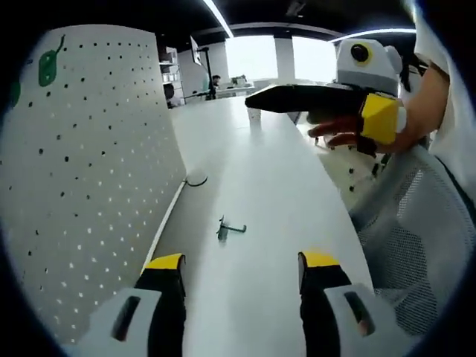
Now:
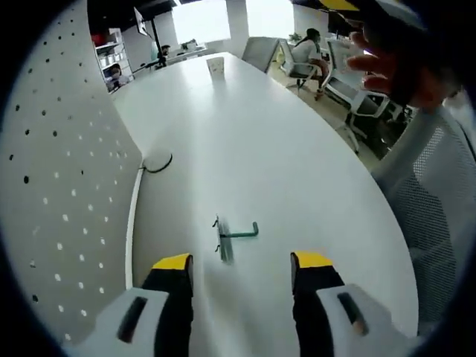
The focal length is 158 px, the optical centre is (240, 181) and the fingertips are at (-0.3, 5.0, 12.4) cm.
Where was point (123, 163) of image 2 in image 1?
[173, 174]
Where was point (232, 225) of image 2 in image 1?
[231, 223]
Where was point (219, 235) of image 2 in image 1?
[221, 225]
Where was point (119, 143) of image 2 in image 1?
[169, 155]
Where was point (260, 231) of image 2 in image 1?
[247, 230]
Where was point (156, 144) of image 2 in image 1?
[198, 166]
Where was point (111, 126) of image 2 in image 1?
[165, 138]
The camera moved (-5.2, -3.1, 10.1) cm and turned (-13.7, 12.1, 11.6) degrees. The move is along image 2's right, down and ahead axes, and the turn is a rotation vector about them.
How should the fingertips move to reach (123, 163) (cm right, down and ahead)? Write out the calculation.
Match in image 1: (173, 174)
Lens distortion: too large to triangulate
Depth by eye ≈ 17.8 cm
Right of the camera ≈ -16.5 cm
Down from the camera ≈ -2.5 cm
Offset = (right, down, depth) − fingertips = (-16.5, -2.5, 17.8) − (-0.3, 5.0, 12.4) = (-16.2, -7.5, 5.4) cm
Between the fingers? no
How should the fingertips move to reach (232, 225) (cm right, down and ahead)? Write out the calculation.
Match in image 1: (231, 223)
Lens distortion: small
With the camera's turn undone = (231, 223) rotated by (13.7, -12.1, -11.6) degrees = (203, 189)
Disparity in y = 189 − 225 = -36 px
Pixels from centre = 189 − 181 = 8 px
Depth = (focal length × move down − pixels from centre × move ahead) ÷ disparity = (158 × (-3.1) − 8 × 10.1) ÷ (-36) = (-489.8 − 80.8) ÷ (-36) = -570.6 ÷ (-36) = 15.9 cm
Right of the camera = (x − centre x) × depth ÷ focal length = (232 − 240) × 15.9 ÷ 158 = -0.8 cm
Down from the camera = (y − centre y) × depth ÷ focal length = (225 − 181) × 15.9 ÷ 158 = 4.4 cm
Offset = (right, down, depth) − fingertips = (-0.8, 4.4, 15.9) − (-0.3, 5.0, 12.4) = (-0.5, -0.6, 3.5) cm
Between the fingers? no
